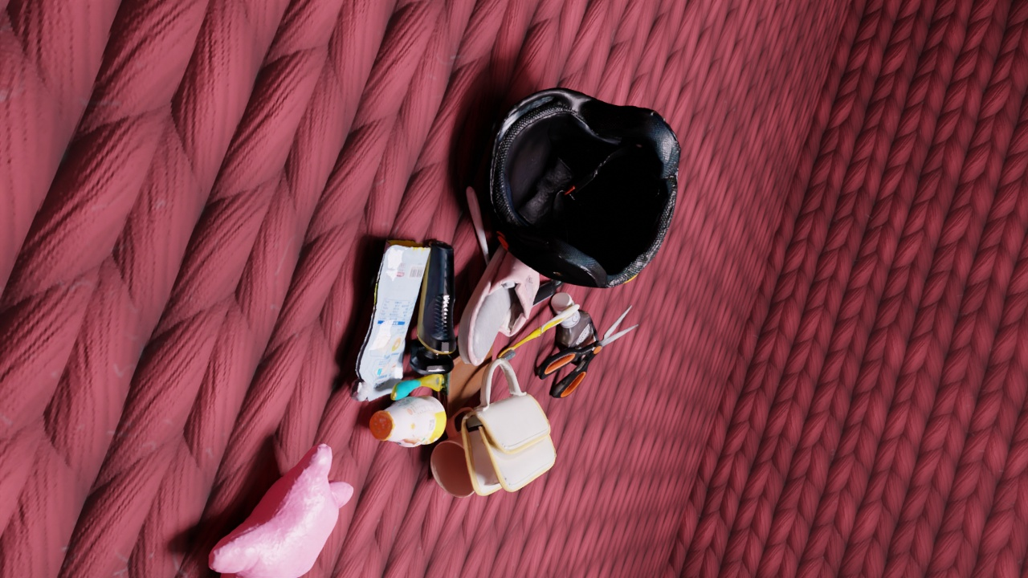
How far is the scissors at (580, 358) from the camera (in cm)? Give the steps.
Edge pixels: (631, 308), (550, 390)
Real size across the view ≈ 21.0 cm
Size in the image = √((631 − 550)² + (390 − 308)²) = 115 px
Focal length ≈ 740 px
Depth = focal length × real size / size in the image = 740 × 21.0 / 115 = 135.1 cm
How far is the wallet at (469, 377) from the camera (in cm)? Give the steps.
Edge pixels: (491, 347), (447, 415)
Real size across the view ≈ 11.5 cm
Size in the image = √((491 − 447)² + (415 − 347)²) = 81 px
Depth = focal length × real size / size in the image = 740 × 11.5 / 81 = 105.1 cm
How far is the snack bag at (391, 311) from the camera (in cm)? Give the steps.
Edge pixels: (408, 241), (372, 400)
Real size across the view ≈ 18.9 cm
Size in the image = √((408 − 372)² + (400 − 241)²) = 163 px
Depth = focal length × real size / size in the image = 740 × 18.9 / 163 = 85.8 cm
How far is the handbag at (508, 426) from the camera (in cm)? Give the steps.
Edge pixels: (505, 358), (506, 491)
Real size across the view ≈ 18.9 cm
Size in the image = √((506 − 505)² + (491 − 358)²) = 133 px
Depth = focal length × real size / size in the image = 740 × 18.9 / 133 = 105.2 cm
